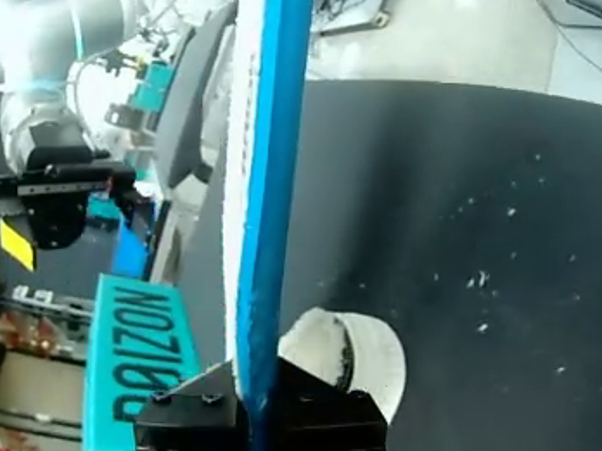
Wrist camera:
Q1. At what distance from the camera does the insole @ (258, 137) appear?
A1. 6.3 centimetres

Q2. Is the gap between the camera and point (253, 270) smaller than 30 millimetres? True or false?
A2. false

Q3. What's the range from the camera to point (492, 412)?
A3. 14.4 centimetres

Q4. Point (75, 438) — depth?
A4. 177.9 centimetres

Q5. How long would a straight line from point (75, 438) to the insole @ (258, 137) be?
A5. 267.0 centimetres

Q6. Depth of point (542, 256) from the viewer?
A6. 14.6 centimetres

